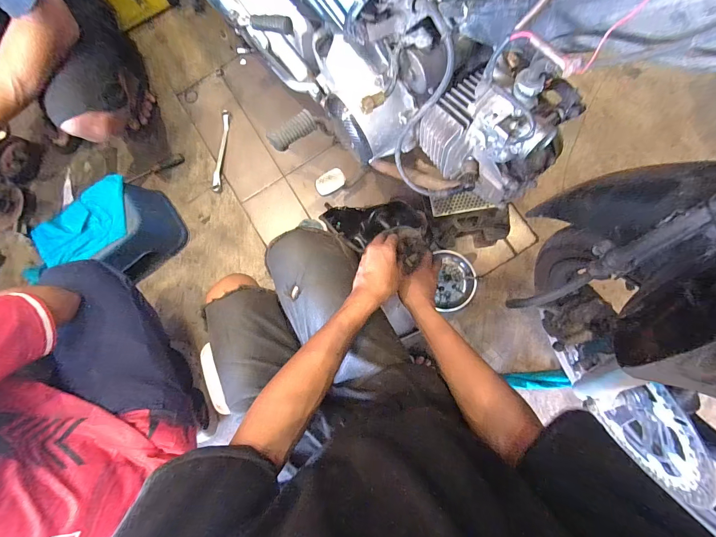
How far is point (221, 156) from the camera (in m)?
0.92
